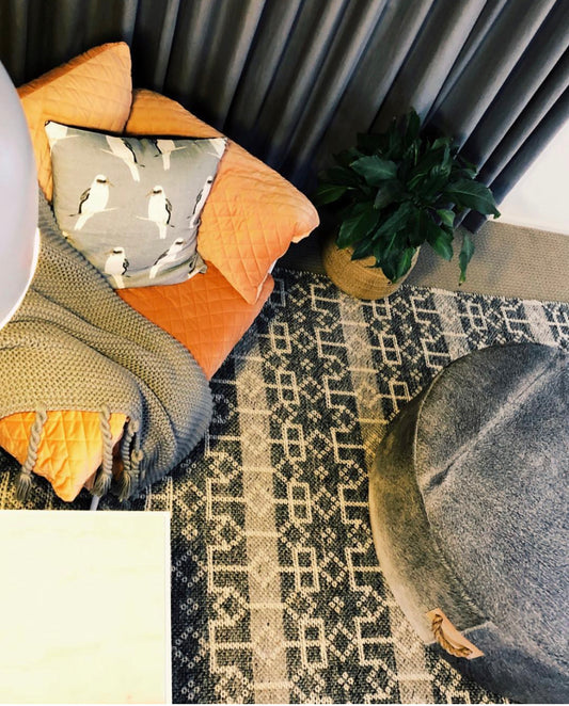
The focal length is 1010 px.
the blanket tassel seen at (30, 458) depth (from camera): 2.15 m
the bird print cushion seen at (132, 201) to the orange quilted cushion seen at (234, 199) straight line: 0.26 m
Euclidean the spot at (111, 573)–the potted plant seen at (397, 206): 1.26 m
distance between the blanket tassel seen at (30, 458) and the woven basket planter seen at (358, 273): 1.18 m
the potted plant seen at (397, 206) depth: 2.67 m
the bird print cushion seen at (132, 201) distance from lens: 2.29 m
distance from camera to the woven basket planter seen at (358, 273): 2.94 m
